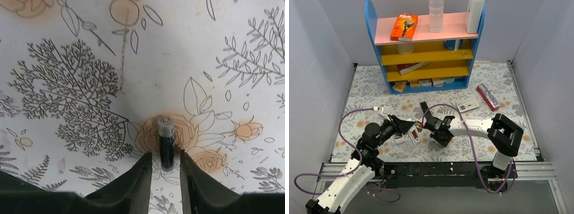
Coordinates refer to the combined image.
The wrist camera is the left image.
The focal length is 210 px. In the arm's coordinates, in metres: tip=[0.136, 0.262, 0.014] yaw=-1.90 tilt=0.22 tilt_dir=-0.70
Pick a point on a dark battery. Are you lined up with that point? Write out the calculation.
Dark battery: pixel (166, 139)
Going straight down, the gripper lands at: (166, 157)
Offset right in the image ≈ 0.000 m
Offset up in the image ≈ 0.019 m
Image right, in the arm's axes = (cos(yaw), sin(yaw)) = (cos(-1.90), sin(-1.90)) = (-0.323, -0.946)
Image up, in the arm's axes = (-sin(yaw), cos(yaw)) = (0.946, -0.323)
Move = offset right × image right + offset up × image up = 0.000 × (-0.323, -0.946) + 0.019 × (0.946, -0.323) = (0.018, -0.006) m
New position = tip + move = (0.136, 0.262) + (0.018, -0.006) = (0.154, 0.256) m
Distance to move = √(0.018² + (-0.006)²) = 0.019 m
Lined up (within 0.02 m)? 0.019 < 0.02, so yes
